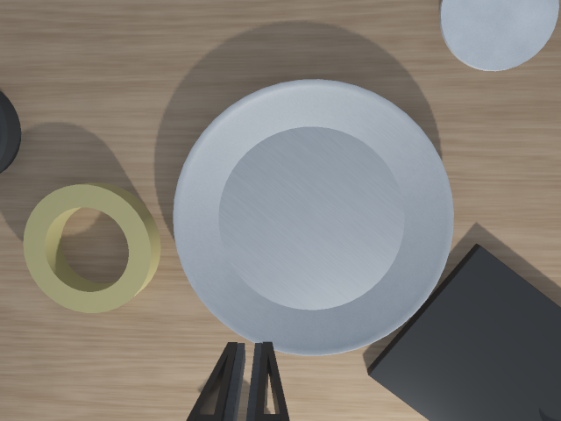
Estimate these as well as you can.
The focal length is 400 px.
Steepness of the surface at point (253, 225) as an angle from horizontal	0 degrees
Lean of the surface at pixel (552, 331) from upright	90 degrees
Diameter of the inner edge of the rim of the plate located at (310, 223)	23.5 cm
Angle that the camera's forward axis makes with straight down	9 degrees
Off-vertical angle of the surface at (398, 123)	66 degrees
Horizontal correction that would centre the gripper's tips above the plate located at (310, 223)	2.0 cm
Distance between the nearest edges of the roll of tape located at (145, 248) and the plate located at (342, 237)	2.1 cm
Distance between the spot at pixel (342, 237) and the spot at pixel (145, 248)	17.3 cm
